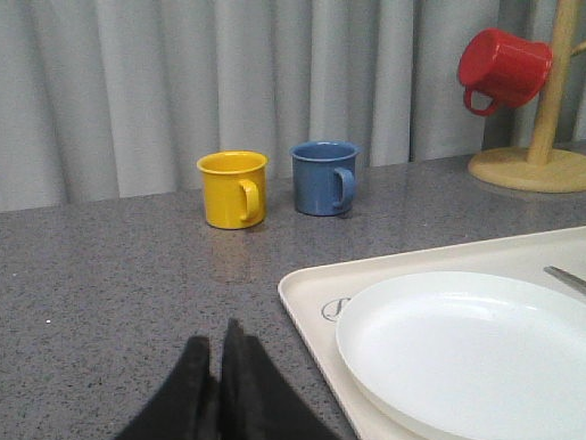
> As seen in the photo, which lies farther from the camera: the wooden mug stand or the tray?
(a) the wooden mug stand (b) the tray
a
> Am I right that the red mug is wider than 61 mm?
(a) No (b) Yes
b
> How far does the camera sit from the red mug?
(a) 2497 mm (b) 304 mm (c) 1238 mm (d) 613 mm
d
